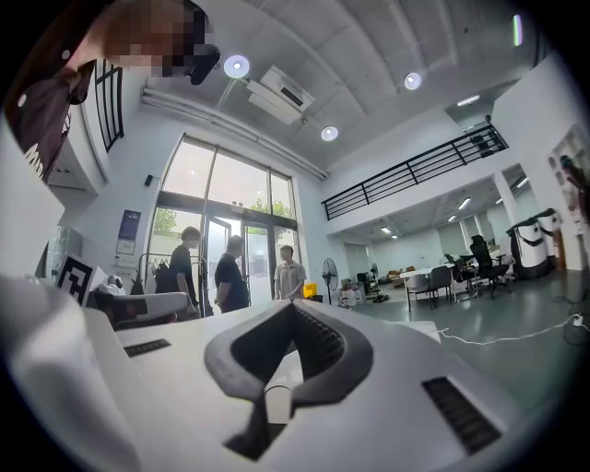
Work out whether the spot at pixel <216, 265> or the spot at pixel <402, 193> is the more distant one.
=> The spot at pixel <402, 193>.
Tell me the distance between the camera and the spot at pixel <281, 146>. Use m.
=> 3.60 meters.
What's the camera's distance to the spot at pixel <255, 264>? Use m.
=> 2.96 meters.
Give me the direct distance from the spot at pixel <336, 175> to the spot at pixel <402, 193>. Use m.
=> 2.45 meters.
How far is the spot at pixel <177, 159> from me, looking through this camera? Use m.
=> 2.24 meters.
Can you tell how far the spot at pixel <383, 217> is from the camera? Use m.
=> 3.43 meters.
